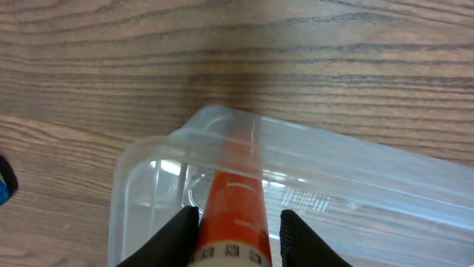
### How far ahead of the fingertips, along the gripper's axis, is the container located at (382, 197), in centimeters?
9.2 cm.

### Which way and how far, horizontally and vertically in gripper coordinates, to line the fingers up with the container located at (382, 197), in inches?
Right: 5.0 in and down: 2.7 in.

